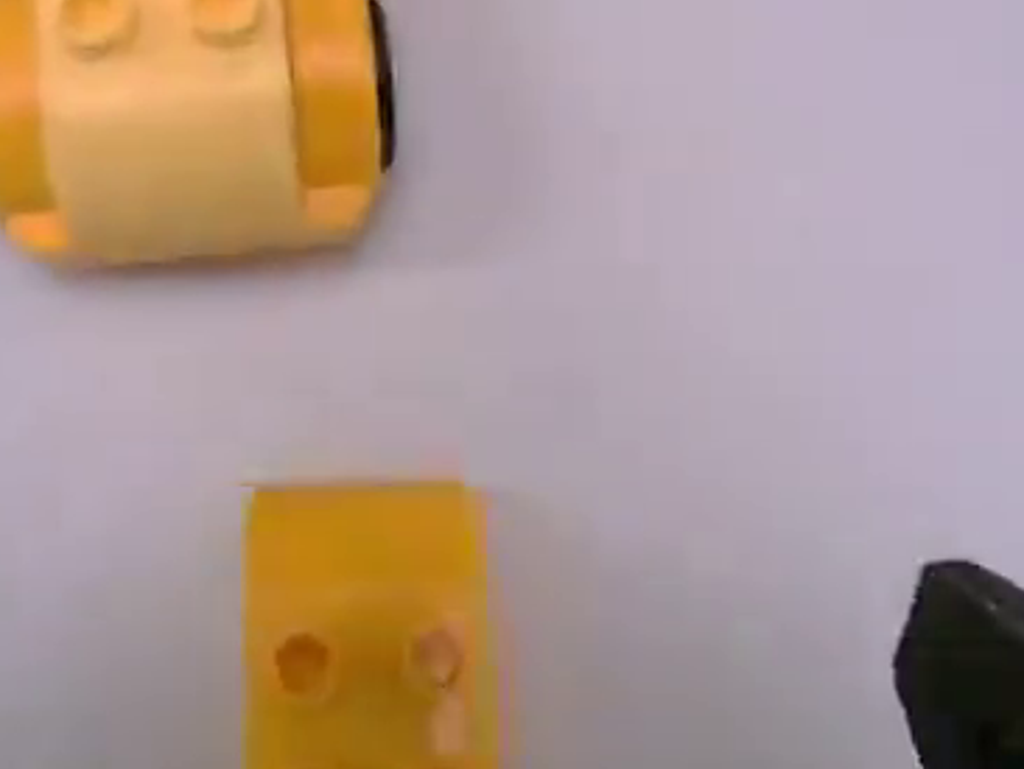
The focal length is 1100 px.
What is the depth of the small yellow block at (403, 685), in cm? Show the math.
Real size: about 3.0 cm
Opposite edges: (244, 685), (496, 685)
Apparent size = 496 - 244 = 252 px
Depth = focal length * real size / apparent size = 1100 * 3.0 / 252 = 13.1 cm
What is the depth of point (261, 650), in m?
0.131
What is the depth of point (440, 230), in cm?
17.6
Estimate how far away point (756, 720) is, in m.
0.157
